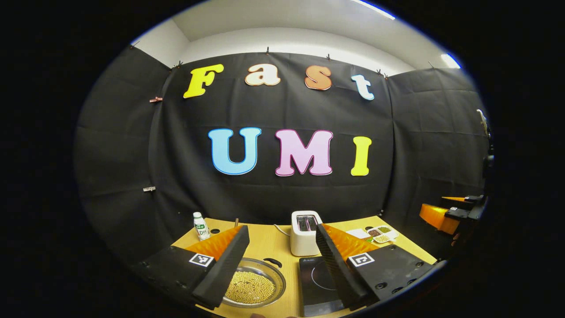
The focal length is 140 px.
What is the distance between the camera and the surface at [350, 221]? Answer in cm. 72.2 cm
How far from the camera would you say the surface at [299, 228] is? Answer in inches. 20.1 in
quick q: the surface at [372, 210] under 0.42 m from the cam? No
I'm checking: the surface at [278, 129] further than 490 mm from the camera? Yes
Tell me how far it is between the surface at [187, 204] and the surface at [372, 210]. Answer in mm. 1366 mm
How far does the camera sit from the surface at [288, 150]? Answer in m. 0.843 m
